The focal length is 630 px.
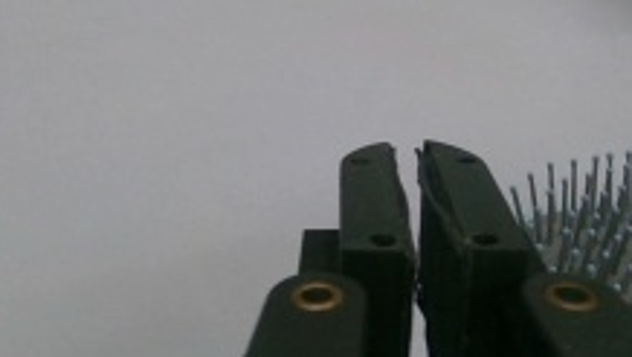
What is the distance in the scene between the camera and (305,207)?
208 millimetres

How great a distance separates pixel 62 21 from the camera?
280 millimetres

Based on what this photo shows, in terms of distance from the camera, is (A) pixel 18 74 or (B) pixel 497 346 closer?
(B) pixel 497 346

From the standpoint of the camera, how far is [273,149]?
0.226 m

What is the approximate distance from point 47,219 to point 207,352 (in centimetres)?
7.1

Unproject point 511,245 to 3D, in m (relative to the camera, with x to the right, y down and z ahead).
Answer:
(0.024, 0.008, 0.077)

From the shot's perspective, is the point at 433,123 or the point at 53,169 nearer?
the point at 53,169

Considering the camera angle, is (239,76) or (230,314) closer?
(230,314)

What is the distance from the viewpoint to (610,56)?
27.9cm

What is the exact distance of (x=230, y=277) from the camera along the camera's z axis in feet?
0.615

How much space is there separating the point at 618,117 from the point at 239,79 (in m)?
0.154

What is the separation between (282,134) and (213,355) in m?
0.090

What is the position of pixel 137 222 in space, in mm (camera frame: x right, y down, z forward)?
(-56, 14, 200)

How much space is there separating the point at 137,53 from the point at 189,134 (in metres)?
0.058

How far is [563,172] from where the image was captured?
223 mm

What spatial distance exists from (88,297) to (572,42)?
0.762 feet

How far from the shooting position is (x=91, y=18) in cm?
28.3

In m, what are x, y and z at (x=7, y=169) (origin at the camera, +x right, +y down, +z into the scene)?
(-0.103, -0.003, 0.215)

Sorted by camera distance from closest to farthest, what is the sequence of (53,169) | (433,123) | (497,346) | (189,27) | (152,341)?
(497,346)
(152,341)
(53,169)
(433,123)
(189,27)

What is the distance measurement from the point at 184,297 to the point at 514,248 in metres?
0.124

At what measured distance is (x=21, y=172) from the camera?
21.4cm

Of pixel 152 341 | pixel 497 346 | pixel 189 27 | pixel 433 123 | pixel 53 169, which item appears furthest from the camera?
pixel 189 27

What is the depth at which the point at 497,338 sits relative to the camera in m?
0.078
